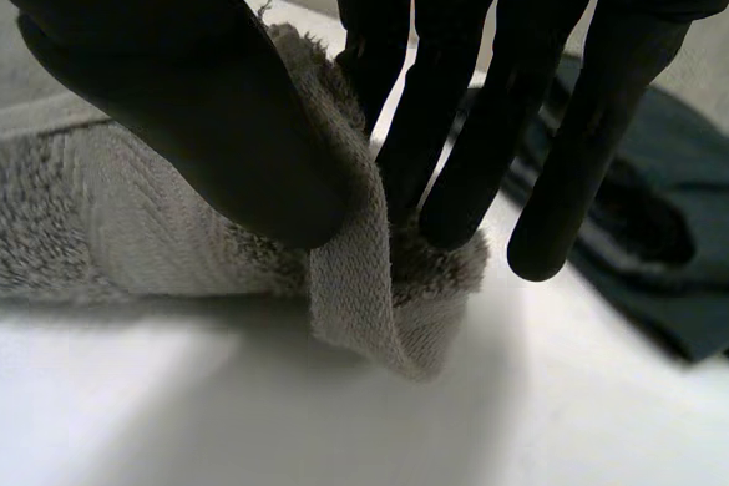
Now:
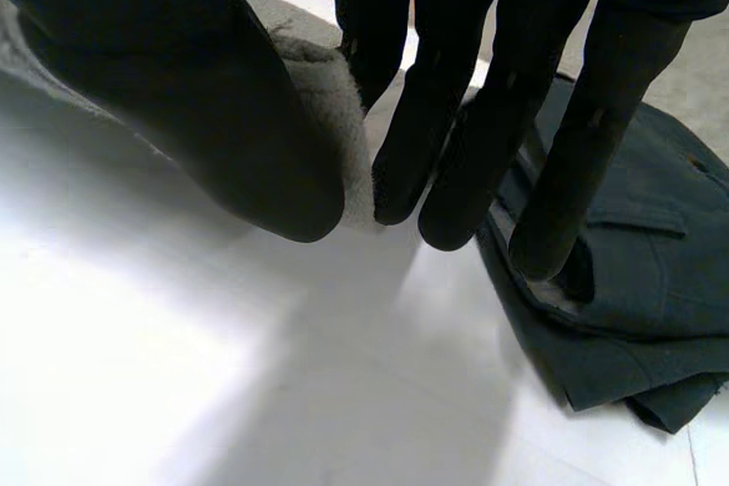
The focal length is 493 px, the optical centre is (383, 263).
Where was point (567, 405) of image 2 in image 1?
[681, 361]
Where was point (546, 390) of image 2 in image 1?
[655, 350]
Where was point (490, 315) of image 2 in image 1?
[577, 288]
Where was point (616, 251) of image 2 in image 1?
[699, 208]
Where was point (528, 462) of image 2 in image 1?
[673, 417]
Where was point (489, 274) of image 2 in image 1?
hidden
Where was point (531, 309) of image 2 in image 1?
[616, 276]
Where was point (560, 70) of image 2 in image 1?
hidden
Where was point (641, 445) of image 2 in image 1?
out of view
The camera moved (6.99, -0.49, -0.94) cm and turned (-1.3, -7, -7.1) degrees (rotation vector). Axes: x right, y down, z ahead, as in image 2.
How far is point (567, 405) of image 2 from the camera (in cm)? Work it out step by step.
Same point in image 1: (681, 361)
Lens distortion: small
With the camera's turn undone = (681, 361) rotated by (1.3, 7, 7.1) degrees = (753, 400)
Parallax in x = 753 − 567 = 186 px
Pixels from centre = 753 − 383 = 370 px
Depth = (focal length × move right − pixels from centre × move ahead) / parallax = (493 × 6.99 − 370 × (-0.94)) / 186 = (3446.07 − (-347.8)) / 186 = 3793.87 / 186 = 20.4 cm
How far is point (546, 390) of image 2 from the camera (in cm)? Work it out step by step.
Same point in image 1: (655, 350)
Lens distortion: small
With the camera's turn undone = (655, 350) rotated by (1.3, 7, 7.1) degrees = (724, 384)
Parallax in x = 724 − 546 = 178 px
Pixels from centre = 724 − 383 = 341 px
Depth = (focal length × move right − pixels from centre × move ahead) / parallax = (493 × 6.99 − 341 × (-0.94)) / 178 = (3446.07 − (-320.54)) / 178 = 3766.61 / 178 = 21.2 cm
